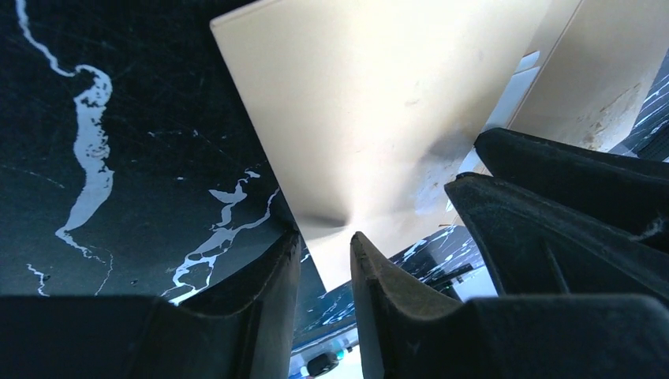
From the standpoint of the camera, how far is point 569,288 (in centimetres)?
11.7

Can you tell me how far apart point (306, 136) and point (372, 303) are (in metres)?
0.05

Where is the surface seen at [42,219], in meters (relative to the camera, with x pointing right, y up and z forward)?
(-0.067, -0.006, 0.079)

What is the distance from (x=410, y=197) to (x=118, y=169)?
129 mm

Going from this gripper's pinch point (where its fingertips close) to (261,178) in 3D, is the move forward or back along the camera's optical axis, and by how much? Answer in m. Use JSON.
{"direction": "back", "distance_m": 0.044}

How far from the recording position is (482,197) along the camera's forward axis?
0.12 meters

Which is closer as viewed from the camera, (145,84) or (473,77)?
(145,84)

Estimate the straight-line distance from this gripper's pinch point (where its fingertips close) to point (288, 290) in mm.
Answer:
39

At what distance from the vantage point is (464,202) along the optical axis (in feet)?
0.43

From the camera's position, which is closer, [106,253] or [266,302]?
[266,302]

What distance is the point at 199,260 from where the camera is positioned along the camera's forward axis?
0.13 meters

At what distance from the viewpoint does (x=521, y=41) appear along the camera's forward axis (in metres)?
0.11

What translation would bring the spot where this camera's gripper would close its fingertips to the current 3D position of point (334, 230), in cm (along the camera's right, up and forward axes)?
(0.5, 0.0, 1.1)

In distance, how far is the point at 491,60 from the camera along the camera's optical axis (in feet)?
0.35

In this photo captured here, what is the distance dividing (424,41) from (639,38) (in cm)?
13.1

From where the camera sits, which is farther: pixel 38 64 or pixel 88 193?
pixel 88 193

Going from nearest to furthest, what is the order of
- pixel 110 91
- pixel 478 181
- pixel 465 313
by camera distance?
pixel 465 313 → pixel 110 91 → pixel 478 181

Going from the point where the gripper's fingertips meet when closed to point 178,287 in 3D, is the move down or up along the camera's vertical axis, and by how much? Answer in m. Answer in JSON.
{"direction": "down", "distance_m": 0.021}

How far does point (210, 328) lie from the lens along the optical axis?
0.04 meters

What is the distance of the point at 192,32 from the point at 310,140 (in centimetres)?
4.5

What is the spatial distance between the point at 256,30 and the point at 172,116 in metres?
0.03

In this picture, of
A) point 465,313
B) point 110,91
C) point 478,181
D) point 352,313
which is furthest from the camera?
point 352,313

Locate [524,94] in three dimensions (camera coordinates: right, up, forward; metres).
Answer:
(0.079, 0.040, 0.137)

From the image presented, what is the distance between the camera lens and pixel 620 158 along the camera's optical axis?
0.13m

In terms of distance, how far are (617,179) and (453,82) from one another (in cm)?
7.5

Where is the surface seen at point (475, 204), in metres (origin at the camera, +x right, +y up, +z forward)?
(0.055, -0.005, 0.128)

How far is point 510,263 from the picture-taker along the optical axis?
13.0 cm
